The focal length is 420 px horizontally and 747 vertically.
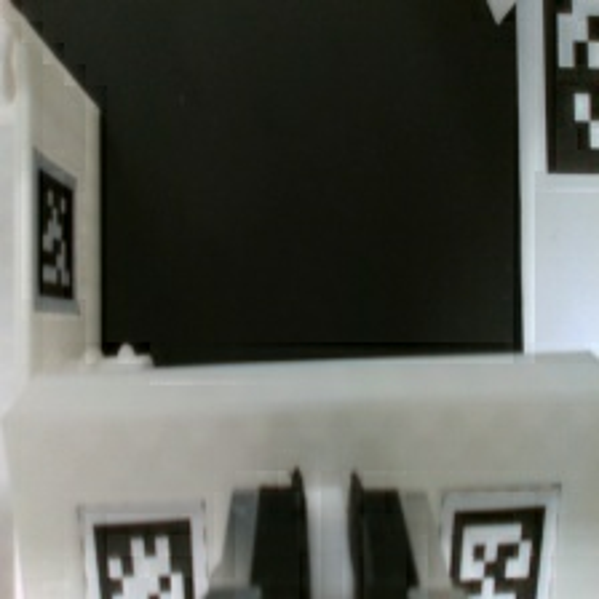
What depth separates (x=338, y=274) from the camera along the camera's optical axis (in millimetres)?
161

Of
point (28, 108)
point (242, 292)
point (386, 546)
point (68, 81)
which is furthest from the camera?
point (242, 292)

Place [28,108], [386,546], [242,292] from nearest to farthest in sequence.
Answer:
[386,546] < [28,108] < [242,292]

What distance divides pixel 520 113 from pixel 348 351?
0.085 m

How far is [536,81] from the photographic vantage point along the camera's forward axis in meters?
0.166

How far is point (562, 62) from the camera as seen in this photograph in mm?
166

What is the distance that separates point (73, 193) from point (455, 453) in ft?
0.394

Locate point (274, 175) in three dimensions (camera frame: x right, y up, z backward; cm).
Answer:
(-1.1, 2.6, -16.0)

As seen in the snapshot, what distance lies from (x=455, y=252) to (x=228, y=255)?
8.7 cm

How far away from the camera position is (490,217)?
165 millimetres

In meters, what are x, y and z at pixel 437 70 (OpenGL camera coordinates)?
(0.052, 0.049, -0.165)

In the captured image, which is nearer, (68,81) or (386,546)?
(386,546)

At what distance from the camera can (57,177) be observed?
0.124m

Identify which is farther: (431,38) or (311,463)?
(431,38)

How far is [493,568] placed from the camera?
0.269 ft

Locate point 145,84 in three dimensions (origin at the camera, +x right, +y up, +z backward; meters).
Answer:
(-0.059, 0.044, -0.158)

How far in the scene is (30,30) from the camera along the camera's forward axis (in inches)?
4.33

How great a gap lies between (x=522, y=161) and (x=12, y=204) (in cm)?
19.0

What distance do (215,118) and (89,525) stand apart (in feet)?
0.334

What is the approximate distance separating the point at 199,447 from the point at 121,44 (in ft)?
0.384

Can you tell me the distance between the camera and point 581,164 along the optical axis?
16.6cm

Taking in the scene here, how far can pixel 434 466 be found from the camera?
7.8 cm

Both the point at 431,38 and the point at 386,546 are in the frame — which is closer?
the point at 386,546
